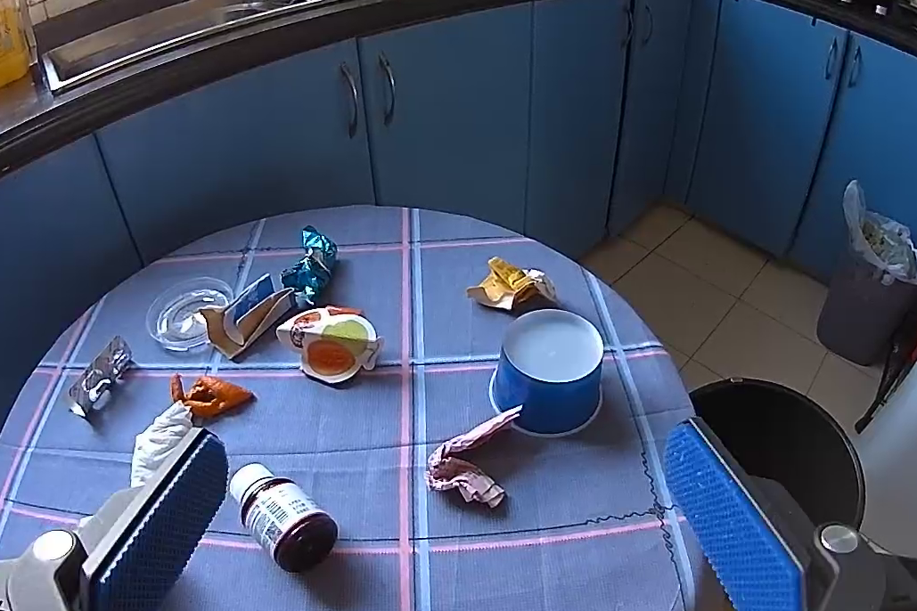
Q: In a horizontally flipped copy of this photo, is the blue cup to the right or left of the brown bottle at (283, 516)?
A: left
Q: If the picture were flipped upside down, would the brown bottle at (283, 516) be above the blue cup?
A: yes
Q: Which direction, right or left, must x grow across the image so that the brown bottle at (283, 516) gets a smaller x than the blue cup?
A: right
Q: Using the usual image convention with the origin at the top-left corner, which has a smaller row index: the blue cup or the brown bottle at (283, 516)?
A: the blue cup
